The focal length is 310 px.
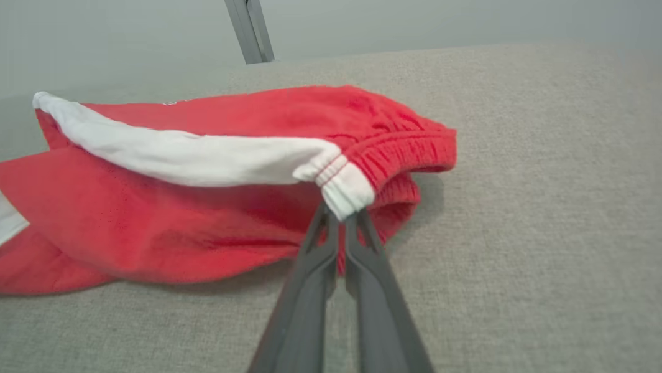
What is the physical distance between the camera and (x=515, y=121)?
0.218 m

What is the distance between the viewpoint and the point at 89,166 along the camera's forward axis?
0.168m

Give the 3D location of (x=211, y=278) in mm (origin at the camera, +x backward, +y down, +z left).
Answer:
(-139, 41, 54)

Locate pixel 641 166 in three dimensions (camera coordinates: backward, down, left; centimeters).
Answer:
(-17.3, -1.2, -19.2)

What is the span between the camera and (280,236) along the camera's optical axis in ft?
0.452

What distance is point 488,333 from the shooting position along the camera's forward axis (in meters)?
0.124

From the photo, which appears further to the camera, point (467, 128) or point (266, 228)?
point (467, 128)

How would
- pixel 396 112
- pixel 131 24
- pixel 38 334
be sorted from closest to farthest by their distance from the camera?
pixel 396 112 < pixel 38 334 < pixel 131 24

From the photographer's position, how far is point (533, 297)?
0.131m

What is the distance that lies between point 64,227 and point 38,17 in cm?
80.6

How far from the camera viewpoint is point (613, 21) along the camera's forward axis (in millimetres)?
520

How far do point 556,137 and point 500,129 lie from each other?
0.036 metres

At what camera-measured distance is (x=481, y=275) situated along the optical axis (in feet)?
0.462

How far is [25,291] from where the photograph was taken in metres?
0.160

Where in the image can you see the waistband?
[346,194]

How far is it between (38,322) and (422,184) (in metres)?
0.222

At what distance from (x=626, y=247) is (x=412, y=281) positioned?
10.9cm
